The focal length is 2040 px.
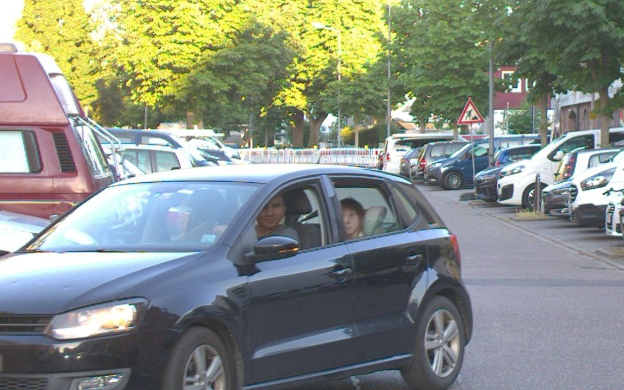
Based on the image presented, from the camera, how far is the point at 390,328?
1187 centimetres

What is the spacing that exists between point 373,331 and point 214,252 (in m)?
1.21

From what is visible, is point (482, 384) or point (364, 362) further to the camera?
point (482, 384)

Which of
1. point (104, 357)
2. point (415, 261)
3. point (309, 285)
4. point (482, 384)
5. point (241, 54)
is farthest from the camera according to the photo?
point (241, 54)

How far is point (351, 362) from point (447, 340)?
45.4 inches

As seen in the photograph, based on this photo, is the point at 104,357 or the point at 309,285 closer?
the point at 104,357

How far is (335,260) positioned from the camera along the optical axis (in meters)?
11.4

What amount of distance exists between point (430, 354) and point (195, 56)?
62.7 meters

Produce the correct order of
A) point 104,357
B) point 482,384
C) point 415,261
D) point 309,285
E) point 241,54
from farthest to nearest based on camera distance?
point 241,54, point 482,384, point 415,261, point 309,285, point 104,357

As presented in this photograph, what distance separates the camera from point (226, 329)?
10.6 m

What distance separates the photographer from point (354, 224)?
12.7m

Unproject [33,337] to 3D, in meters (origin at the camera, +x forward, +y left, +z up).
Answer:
(10.31, 1.40, -0.71)

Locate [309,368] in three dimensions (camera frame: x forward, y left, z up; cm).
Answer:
(1117, 1, -94)

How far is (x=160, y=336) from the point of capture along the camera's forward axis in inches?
406

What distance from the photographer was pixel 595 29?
44.5 metres

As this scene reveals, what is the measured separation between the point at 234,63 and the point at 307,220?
63.0 meters

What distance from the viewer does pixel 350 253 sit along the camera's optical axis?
11.6 metres

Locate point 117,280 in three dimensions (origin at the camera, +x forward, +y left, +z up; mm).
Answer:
(10421, 986, -432)

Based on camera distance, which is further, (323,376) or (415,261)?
(415,261)

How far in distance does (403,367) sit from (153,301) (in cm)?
219

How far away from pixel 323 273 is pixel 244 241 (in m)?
0.50

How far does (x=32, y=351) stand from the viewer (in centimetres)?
1030

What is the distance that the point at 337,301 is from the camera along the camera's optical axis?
37.1 ft
